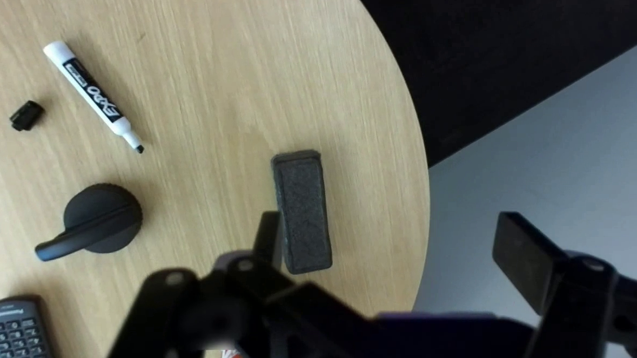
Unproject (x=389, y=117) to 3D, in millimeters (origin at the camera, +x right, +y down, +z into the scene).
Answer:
(75, -65, 420)

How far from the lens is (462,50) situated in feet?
3.796

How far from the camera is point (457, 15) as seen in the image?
3.714 ft

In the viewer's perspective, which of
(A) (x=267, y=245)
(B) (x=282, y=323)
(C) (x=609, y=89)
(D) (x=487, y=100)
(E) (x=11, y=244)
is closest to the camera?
(B) (x=282, y=323)

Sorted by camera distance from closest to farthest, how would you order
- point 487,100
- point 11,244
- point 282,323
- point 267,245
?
point 282,323 < point 267,245 < point 11,244 < point 487,100

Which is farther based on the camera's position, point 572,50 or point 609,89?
point 572,50

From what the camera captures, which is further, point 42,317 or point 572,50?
point 572,50

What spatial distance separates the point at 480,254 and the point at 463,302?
11.9 cm

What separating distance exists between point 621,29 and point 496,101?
435mm

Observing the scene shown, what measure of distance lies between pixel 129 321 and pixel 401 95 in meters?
0.372

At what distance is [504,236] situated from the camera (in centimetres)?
15.3

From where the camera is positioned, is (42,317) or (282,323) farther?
(42,317)

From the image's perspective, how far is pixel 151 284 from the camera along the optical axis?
104mm

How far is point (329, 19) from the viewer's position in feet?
1.269

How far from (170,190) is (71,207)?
0.292 feet

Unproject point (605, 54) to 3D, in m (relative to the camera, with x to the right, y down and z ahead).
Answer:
(0.868, -0.377, 1.217)

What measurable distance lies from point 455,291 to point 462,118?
669mm

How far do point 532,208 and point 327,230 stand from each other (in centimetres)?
54.0

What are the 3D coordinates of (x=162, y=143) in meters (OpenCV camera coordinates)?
(-0.154, -0.035, 0.390)

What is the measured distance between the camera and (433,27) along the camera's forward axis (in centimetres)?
112.9

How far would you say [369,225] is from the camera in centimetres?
44.8

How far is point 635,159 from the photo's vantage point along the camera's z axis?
2.466 ft

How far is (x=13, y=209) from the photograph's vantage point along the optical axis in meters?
0.383
